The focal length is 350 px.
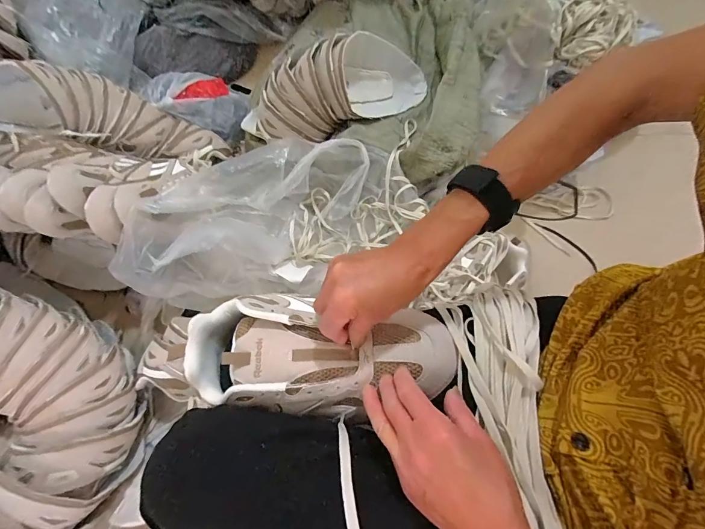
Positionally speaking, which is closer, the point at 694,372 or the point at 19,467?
the point at 694,372

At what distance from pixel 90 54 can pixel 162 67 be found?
0.532 ft

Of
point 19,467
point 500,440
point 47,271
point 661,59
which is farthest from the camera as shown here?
point 47,271

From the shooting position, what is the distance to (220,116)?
852 mm

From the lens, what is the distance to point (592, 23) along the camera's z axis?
67.6 centimetres

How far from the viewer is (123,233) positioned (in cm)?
56.6

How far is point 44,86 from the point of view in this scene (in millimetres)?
636

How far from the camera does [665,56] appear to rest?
237 mm

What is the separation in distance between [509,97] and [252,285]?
25.97 inches

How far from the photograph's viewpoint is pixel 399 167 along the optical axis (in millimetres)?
688

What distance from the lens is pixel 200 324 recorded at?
13.94 inches

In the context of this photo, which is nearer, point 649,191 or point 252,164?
point 252,164

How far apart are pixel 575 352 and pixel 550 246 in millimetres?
503

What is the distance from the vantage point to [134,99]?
0.74m

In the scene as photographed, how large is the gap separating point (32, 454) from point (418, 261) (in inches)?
23.16

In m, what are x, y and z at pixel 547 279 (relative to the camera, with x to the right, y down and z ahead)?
(0.419, 0.033, 0.753)

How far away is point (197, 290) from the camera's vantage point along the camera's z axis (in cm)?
60.0

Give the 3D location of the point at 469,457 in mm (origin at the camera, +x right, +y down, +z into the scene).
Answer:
(79, 131, 238)

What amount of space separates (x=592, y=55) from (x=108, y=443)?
108.8cm

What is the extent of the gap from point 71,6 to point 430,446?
1.21 meters

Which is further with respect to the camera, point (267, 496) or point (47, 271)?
point (47, 271)

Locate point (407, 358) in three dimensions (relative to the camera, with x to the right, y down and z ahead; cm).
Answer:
(5.0, 8.5, 31.8)

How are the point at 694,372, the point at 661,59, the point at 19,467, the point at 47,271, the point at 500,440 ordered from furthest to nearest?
the point at 47,271, the point at 19,467, the point at 500,440, the point at 661,59, the point at 694,372
